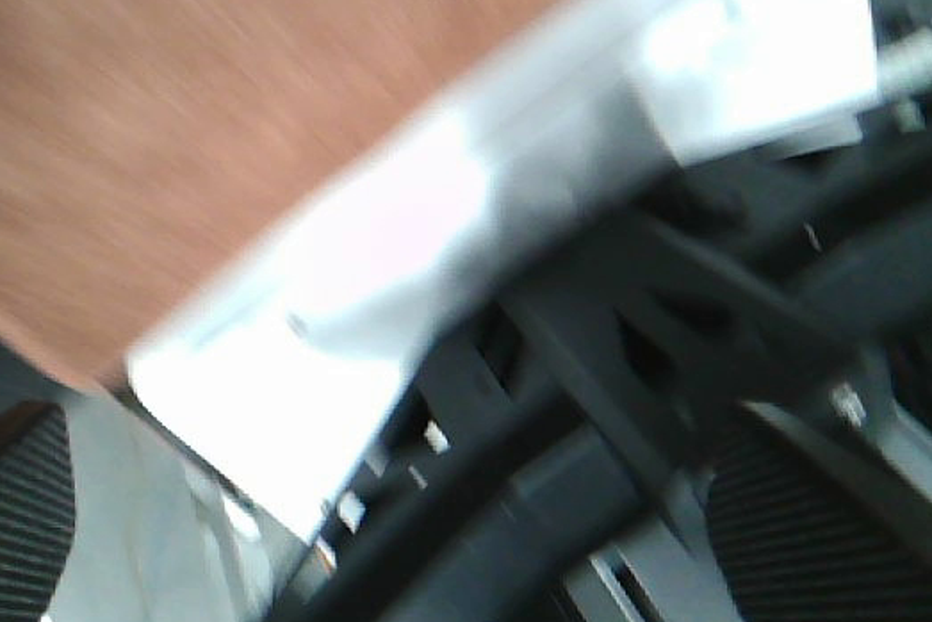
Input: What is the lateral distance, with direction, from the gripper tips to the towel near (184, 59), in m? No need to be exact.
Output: left 0.04
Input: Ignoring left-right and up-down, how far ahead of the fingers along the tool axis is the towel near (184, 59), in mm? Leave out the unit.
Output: 87
